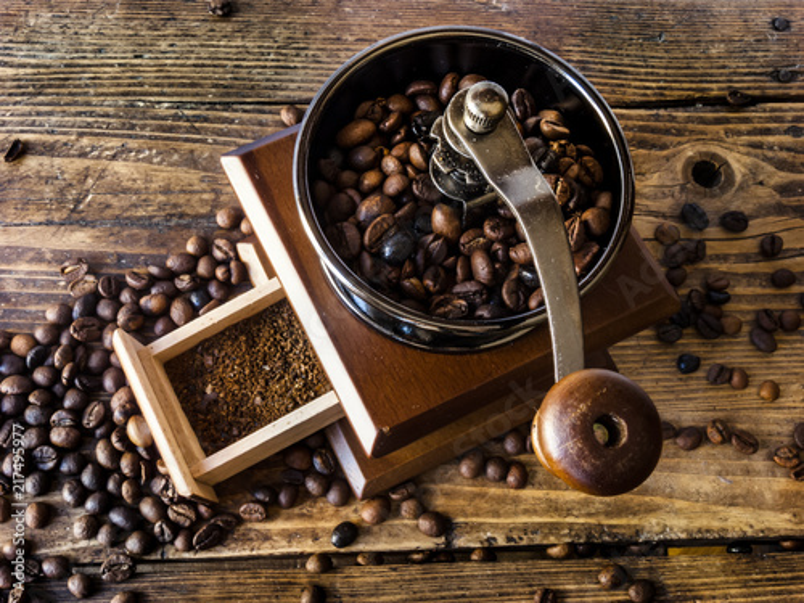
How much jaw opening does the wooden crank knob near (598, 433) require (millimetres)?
Approx. 37 millimetres.
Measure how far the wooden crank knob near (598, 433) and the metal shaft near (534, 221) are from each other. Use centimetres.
Approx. 6.6 centimetres.
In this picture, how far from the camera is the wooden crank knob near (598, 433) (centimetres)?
Approx. 29.9 centimetres.
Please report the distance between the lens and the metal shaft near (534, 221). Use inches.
Approx. 12.2 inches.
